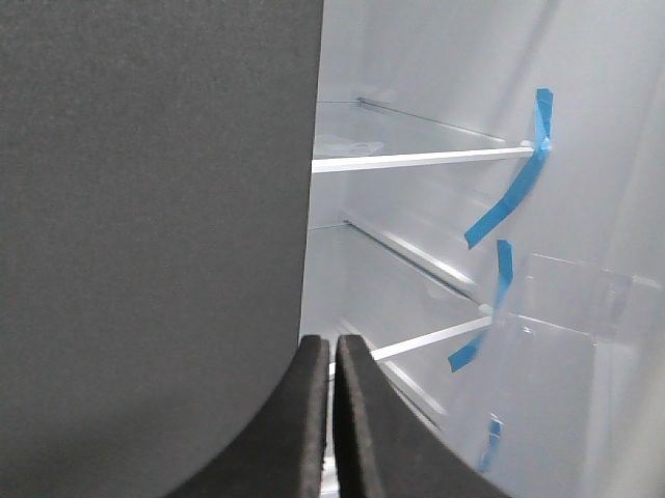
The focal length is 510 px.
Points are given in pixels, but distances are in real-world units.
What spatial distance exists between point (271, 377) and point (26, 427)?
0.125 m

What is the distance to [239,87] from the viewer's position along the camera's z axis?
0.792 feet

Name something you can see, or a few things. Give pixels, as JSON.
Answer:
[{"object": "clear door bin", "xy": [566, 312]}]

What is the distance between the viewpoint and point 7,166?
0.201 metres

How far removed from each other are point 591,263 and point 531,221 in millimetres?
79

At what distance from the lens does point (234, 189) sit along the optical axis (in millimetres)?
260

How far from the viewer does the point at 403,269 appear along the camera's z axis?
2.484 feet

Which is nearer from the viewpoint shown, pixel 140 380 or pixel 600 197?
pixel 140 380

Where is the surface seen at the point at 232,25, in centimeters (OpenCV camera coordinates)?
(-4.5, -9.0, 22.9)

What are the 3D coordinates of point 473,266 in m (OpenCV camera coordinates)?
(0.177, 0.048, 0.646)

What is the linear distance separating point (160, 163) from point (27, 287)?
0.260 feet

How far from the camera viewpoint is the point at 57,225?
0.731 ft

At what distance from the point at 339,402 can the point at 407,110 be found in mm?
640

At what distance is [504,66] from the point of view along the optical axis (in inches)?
21.90

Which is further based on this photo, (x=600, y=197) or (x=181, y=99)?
(x=600, y=197)

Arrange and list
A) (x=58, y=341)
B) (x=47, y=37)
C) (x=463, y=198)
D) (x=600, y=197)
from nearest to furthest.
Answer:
(x=47, y=37) → (x=58, y=341) → (x=600, y=197) → (x=463, y=198)

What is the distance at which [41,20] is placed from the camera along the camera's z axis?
0.187 m

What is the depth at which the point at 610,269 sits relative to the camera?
48.1 cm
